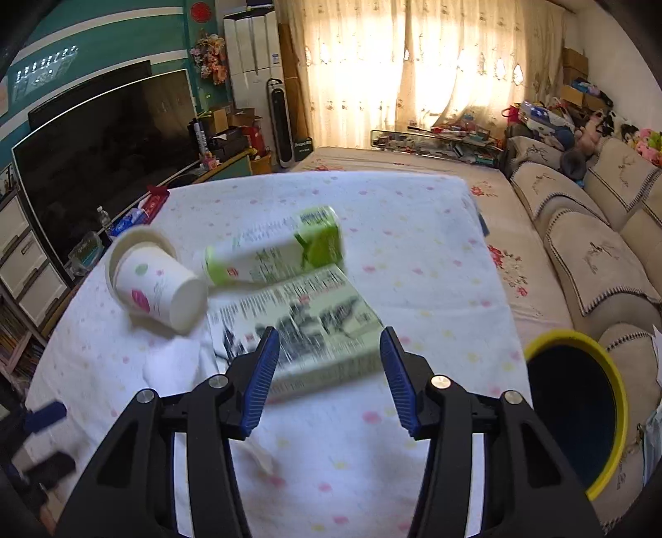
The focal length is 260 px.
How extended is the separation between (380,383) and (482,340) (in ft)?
0.316

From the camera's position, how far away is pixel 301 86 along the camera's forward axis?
224.6 centimetres

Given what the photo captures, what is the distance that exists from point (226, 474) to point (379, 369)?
0.151 meters

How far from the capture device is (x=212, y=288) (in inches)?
10.00

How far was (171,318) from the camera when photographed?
186 mm

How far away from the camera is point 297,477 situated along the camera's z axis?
0.408ft

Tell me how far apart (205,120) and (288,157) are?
941mm

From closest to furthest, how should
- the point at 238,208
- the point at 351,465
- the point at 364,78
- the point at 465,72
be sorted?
the point at 351,465, the point at 238,208, the point at 465,72, the point at 364,78

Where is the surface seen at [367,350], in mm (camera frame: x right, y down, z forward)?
(25, 52, 160)

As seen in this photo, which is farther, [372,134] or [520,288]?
[372,134]

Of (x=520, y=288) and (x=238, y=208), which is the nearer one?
(x=238, y=208)

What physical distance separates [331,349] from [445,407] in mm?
104

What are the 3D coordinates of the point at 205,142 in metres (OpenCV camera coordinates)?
(-0.981, -1.033, 1.680)

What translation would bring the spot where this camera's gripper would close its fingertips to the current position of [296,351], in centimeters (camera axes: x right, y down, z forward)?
(-2.2, 1.6, 3.0)

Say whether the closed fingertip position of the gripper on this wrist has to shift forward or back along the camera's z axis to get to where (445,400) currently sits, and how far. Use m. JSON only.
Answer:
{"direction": "back", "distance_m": 0.064}

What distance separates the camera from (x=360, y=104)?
2.261m

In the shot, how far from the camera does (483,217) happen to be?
4.121 ft

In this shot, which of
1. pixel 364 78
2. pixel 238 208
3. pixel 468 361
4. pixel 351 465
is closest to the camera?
pixel 351 465

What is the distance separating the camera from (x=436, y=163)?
189.7 centimetres

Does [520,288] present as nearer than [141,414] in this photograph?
No

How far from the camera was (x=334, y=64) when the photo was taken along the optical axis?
200.0 cm

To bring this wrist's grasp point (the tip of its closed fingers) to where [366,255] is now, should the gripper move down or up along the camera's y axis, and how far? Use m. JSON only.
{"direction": "up", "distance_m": 0.054}

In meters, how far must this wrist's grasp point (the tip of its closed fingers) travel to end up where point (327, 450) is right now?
0.083

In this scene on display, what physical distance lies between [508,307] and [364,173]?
0.286 meters

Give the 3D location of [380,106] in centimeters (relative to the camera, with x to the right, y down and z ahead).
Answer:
(54.8, -172.4, 221.7)

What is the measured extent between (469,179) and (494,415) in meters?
2.025

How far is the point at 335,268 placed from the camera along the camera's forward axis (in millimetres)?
218
